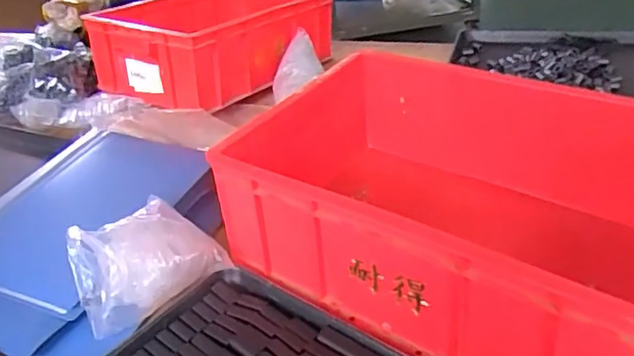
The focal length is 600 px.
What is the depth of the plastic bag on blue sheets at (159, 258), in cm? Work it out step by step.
Edges: (81, 304), (225, 250)
Real size ≈ 16.4 cm
Size in the image = √((225 - 81)² + (304 - 250)²) = 154 px
Depth = focal length · real size / size in the image = 600 · 16.4 / 154 = 63.9 cm
